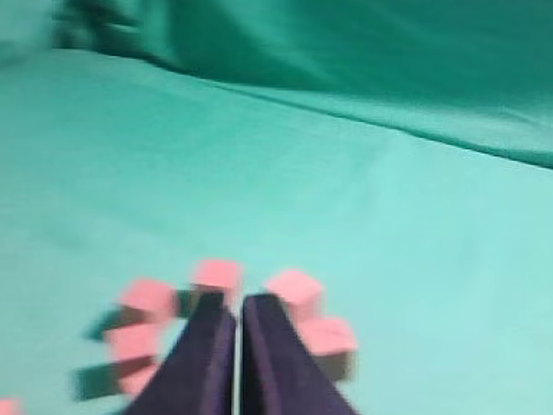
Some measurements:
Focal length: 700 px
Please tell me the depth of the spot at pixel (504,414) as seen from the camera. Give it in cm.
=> 46.1 centimeters
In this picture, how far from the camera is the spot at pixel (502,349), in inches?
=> 20.0 inches
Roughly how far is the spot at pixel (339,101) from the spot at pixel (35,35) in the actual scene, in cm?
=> 47.5 centimeters
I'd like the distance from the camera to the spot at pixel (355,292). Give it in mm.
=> 562 millimeters
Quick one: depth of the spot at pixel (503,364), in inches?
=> 19.5 inches
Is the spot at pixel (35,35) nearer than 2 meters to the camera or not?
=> Yes
